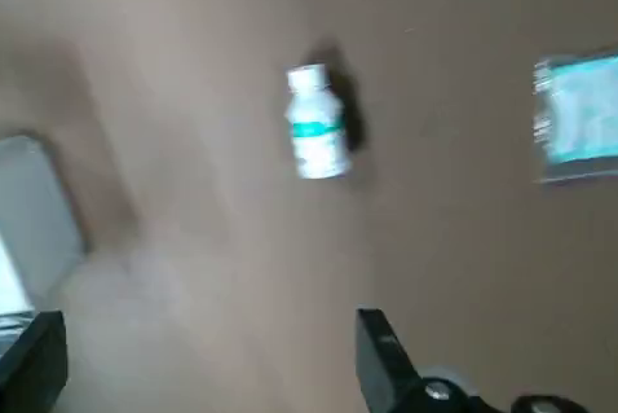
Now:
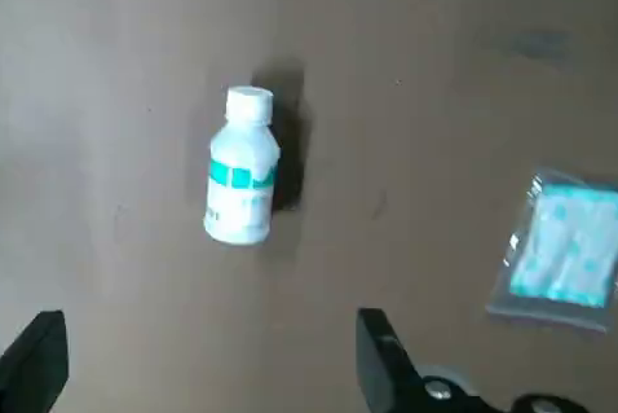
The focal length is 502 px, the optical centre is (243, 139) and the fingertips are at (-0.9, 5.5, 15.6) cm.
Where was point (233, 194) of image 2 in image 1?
[313, 141]
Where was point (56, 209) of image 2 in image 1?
[193, 196]
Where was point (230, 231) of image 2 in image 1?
[319, 169]
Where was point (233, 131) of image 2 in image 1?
[300, 98]
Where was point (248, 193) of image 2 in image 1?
[324, 137]
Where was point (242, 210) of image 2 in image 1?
[323, 151]
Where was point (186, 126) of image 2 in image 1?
[267, 108]
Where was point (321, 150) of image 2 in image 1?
[372, 95]
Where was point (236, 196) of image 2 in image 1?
[316, 141]
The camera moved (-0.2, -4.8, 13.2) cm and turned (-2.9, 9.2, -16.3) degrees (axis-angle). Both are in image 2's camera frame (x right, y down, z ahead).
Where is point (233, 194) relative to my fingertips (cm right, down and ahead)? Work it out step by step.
Match in image 1: (313, 141)
Lens distortion: small
Corrected for the turn = (313, 141) rotated by (2.9, -9.2, 16.3) degrees = (233, 124)
Disparity in y = 124 - 194 = -70 px
Pixels from centre = 124 - 139 = -15 px
Depth = (focal length × move down - pixels from centre × move ahead) / disparity = (502 × (-4.8) - (-15) × 13.2) / (-70) = (-2409.6 - (-198)) / (-70) = -2211.6 / (-70) = 31.6 cm
Right of the camera = (x - centre x) × depth / focal length = (233 - 243) × 31.6 / 502 = -0.6 cm
Down from the camera = (y - centre y) × depth / focal length = (194 - 139) × 31.6 / 502 = 3.5 cm
Offset = (right, down, depth) - fingertips = (-0.6, 3.5, 31.6) - (-0.9, 5.5, 15.6) = (0.3, -2.0, 16.0) cm
Between the fingers? no
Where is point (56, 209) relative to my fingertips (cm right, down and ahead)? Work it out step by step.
Match in image 1: (193, 196)
Lens distortion: small
Corrected for the turn = (193, 196) rotated by (2.9, -9.2, 16.3) degrees = (100, 144)
Disparity in y = 144 - 209 = -65 px
Pixels from centre = 144 - 139 = 5 px
Depth = (focal length × move down - pixels from centre × move ahead) / disparity = (502 × (-4.8) - 5 × 13.2) / (-65) = (-2409.6 - 66) / (-65) = -2475.6 / (-65) = 38.1 cm
Right of the camera = (x - centre x) × depth / focal length = (56 - 243) × 38.1 / 502 = -14.2 cm
Down from the camera = (y - centre y) × depth / focal length = (209 - 139) × 38.1 / 502 = 5.3 cm
Offset = (right, down, depth) - fingertips = (-14.2, 5.3, 38.1) - (-0.9, 5.5, 15.6) = (-13.3, -0.2, 22.5) cm
Between the fingers? no
